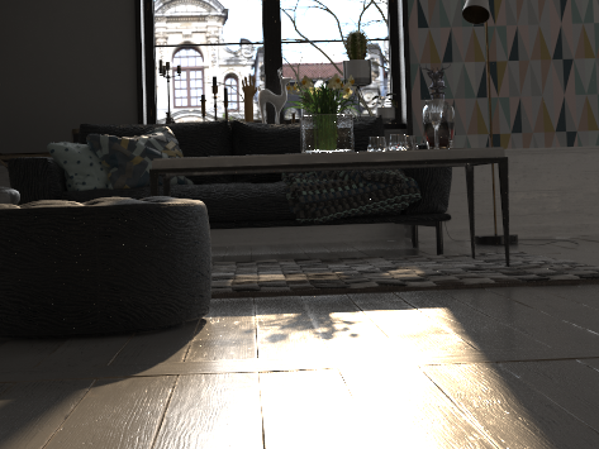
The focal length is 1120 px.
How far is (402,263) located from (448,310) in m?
1.82

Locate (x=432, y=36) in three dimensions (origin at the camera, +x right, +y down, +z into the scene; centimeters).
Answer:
(90, -128, 750)

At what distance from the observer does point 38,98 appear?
7.39 metres

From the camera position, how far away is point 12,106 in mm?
7385

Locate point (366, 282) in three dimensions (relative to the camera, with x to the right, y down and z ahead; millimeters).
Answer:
(236, 202, 3986)

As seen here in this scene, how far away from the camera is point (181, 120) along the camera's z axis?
125 ft

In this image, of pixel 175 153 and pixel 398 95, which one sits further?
pixel 398 95

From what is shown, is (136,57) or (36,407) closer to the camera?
(36,407)

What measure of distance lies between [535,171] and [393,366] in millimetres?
5522

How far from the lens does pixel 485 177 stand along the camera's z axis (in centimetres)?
754

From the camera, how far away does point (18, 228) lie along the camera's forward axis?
2.81 metres

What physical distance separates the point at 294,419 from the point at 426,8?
6058 millimetres

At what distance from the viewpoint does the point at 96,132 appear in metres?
6.33

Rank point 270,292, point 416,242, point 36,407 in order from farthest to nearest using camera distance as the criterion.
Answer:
point 416,242, point 270,292, point 36,407

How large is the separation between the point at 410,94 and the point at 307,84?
280 cm

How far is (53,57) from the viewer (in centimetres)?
739

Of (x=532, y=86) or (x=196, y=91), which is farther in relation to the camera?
(x=196, y=91)

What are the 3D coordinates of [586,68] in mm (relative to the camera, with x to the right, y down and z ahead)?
(1949, -1057, 7556)

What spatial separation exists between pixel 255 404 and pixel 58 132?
5.78 meters

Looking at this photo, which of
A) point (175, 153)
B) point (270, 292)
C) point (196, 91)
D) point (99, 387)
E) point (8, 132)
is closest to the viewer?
point (99, 387)

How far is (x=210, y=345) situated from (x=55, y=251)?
1.57 feet

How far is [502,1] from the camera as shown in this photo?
24.7 feet

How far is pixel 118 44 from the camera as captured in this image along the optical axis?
7408mm
